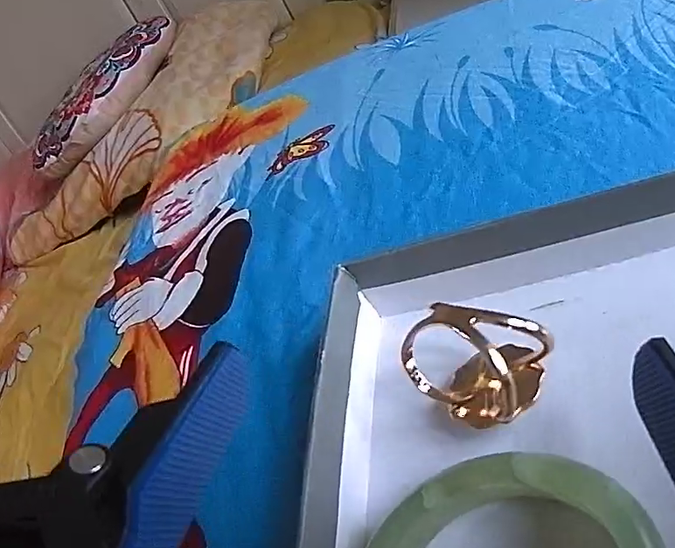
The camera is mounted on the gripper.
Estimate how far from the lens the spot at pixel (316, 118) is. Reply in plain English.
Approximately 336 millimeters.
From the camera, how far is the spot at pixel (167, 217)? Reply in plain English.
I'd say 350 millimeters.
How much greater is the camera distance to the spot at pixel (1, 114) than to the spot at pixel (400, 431)? Reply in plain English.
That's about 1070 millimeters.
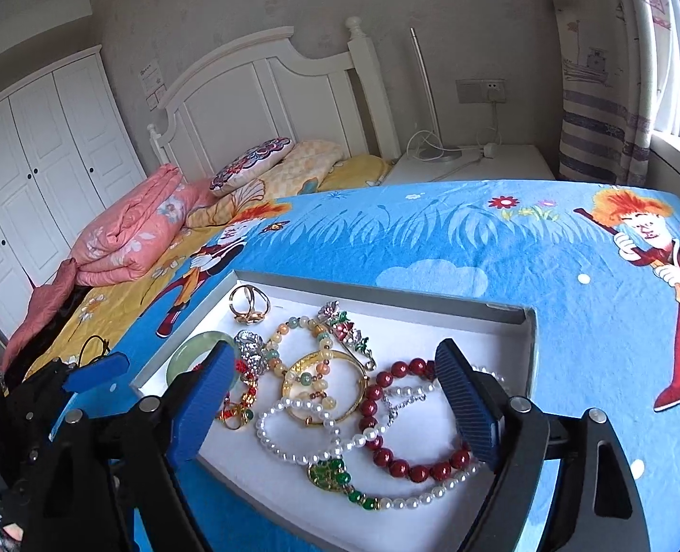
Estimate how far from the lens the spot at pixel (213, 263) is. Reply in plain English.
Approximately 414 millimeters.
From the camera, how far is the spot at pixel (173, 161)? Reply in plain English.
I'd say 1601 millimeters.
How much greater is the camera distance to the spot at pixel (324, 139) than to the spot at pixel (459, 173)? Reply in plain English.
That's about 372 millimeters.
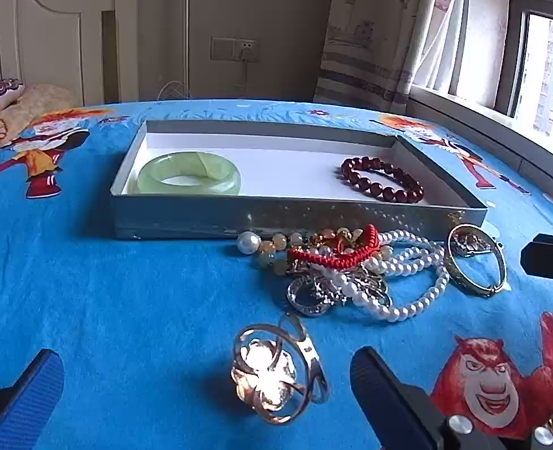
Estimate how far from the lens the spot at pixel (79, 147) is. Reply in plain English.
Approximately 340 millimeters.
From the camera, how far is the spot at pixel (126, 375)? Reply in plain English.
I'd say 129 millimeters.
How much greater is the camera distance to the spot at pixel (117, 156) than to the spot at pixel (209, 405)? Reply in plain English.
That's about 198 millimeters.
